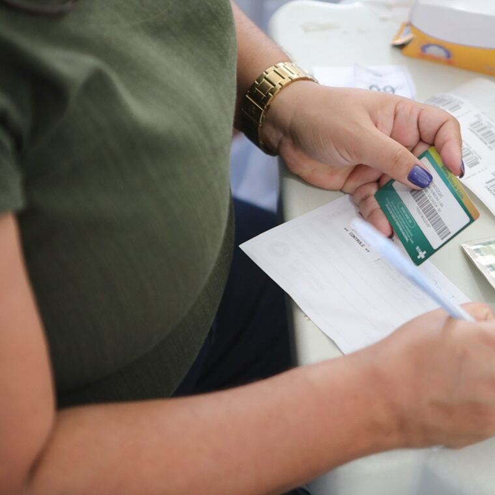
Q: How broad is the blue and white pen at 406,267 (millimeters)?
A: 9 millimeters
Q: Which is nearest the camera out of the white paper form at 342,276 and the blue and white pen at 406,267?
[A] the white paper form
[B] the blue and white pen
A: B
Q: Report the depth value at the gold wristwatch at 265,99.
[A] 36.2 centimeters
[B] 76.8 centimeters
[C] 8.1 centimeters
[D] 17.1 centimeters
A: B
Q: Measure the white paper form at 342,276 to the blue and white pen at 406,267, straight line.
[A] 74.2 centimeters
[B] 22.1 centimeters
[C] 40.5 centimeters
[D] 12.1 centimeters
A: D
